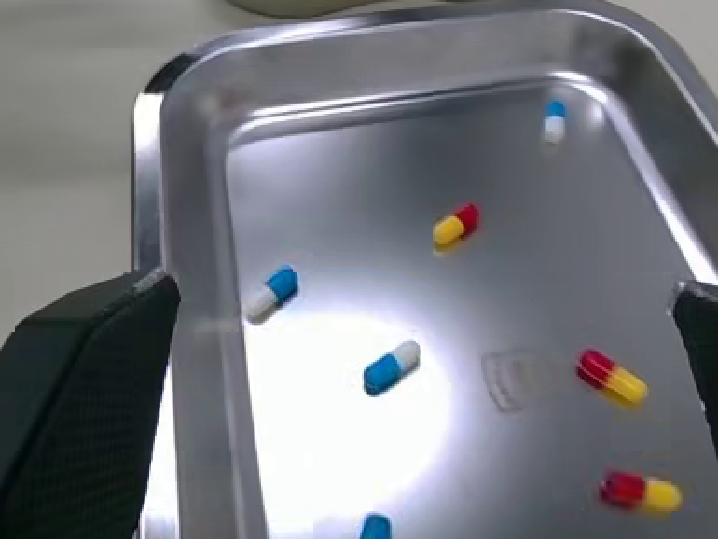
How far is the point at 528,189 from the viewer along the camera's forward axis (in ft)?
0.877

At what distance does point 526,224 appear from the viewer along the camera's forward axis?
0.259 m

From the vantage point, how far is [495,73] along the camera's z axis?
11.74 inches

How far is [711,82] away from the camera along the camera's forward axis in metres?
0.301

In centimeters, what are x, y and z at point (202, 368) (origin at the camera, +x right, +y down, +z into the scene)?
(-4.8, 3.0, 22.5)

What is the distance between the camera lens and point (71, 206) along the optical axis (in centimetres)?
26.4

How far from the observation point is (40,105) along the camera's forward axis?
29.4 centimetres

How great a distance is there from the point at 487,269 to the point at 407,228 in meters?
0.032

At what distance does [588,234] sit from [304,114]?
0.389 ft

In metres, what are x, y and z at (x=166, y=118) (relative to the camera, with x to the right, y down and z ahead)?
(-0.069, -0.055, 0.263)

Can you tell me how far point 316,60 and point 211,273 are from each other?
0.097 meters

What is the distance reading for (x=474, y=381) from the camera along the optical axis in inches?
8.91

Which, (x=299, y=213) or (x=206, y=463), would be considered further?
(x=299, y=213)

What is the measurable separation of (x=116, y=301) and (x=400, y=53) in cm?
22.8

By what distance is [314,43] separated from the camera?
28.0 centimetres

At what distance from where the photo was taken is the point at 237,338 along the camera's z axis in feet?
0.770

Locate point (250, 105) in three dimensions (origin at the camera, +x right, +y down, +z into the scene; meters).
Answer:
(-0.043, -0.065, 0.288)

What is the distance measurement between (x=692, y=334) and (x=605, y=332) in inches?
5.57

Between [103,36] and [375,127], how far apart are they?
0.429 feet

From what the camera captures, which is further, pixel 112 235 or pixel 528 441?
pixel 112 235

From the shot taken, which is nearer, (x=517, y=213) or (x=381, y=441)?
(x=381, y=441)
